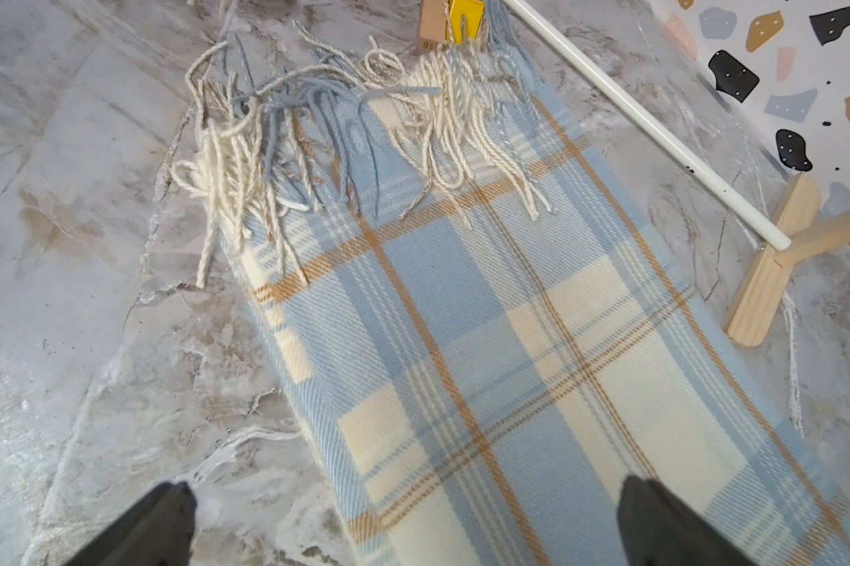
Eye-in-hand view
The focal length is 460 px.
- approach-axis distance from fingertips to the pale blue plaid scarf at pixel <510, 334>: 0.195 m
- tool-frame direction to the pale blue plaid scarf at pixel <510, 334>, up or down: Down
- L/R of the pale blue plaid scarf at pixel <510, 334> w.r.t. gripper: Right
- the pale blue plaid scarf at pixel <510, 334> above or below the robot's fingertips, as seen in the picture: Above
